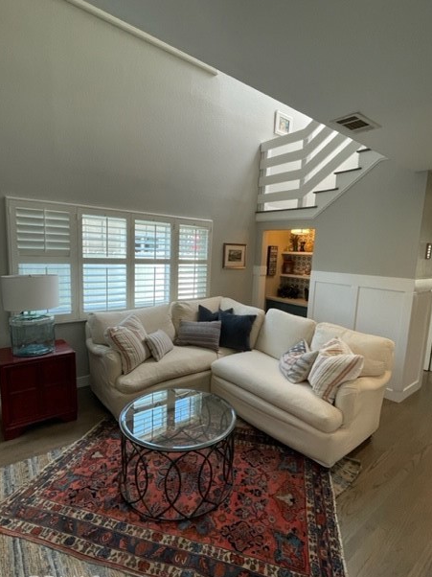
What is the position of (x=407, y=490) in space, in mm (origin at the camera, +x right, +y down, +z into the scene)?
(1323, 1393, 2182)

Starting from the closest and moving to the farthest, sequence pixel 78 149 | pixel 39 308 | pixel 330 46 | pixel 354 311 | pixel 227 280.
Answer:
pixel 330 46 < pixel 39 308 < pixel 78 149 < pixel 354 311 < pixel 227 280

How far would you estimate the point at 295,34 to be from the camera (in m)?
1.40

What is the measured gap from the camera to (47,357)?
8.75ft

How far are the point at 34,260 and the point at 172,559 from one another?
267cm

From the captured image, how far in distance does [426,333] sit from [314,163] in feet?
8.37

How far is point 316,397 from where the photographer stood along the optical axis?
2.40 metres

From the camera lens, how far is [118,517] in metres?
1.83

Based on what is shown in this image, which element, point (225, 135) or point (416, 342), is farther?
point (225, 135)

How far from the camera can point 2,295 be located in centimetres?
272

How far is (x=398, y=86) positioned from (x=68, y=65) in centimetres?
291

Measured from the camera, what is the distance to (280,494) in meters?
2.08

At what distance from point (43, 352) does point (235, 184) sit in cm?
335

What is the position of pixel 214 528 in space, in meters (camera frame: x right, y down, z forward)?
(-0.01, 1.38, 1.80)

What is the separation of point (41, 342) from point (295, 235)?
4.38 meters

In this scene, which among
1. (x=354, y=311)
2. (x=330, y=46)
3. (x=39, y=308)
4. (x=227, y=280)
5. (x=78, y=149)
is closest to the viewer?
(x=330, y=46)

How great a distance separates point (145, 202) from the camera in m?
3.75

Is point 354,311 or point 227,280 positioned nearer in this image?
point 354,311

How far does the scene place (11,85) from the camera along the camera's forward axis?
275cm

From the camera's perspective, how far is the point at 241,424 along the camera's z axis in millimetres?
2916

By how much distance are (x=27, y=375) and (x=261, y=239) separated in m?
3.69

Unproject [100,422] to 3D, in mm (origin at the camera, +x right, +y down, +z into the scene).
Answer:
(-1059, 1219, 2848)

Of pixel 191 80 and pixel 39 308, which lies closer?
pixel 39 308
